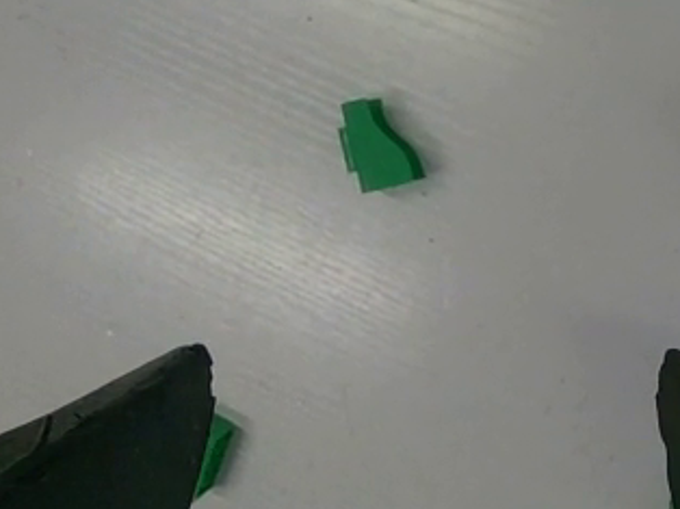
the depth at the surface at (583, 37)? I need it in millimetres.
About 275 millimetres.

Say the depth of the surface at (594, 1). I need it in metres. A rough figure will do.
It's 0.27 metres away.

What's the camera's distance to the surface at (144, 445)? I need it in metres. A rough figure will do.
0.12 metres, roughly.

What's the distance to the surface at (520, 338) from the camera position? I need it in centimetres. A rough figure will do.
About 30 centimetres from the camera.

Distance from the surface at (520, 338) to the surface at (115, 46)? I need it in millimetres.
The distance is about 190 millimetres.

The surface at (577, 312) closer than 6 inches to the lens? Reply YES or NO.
NO

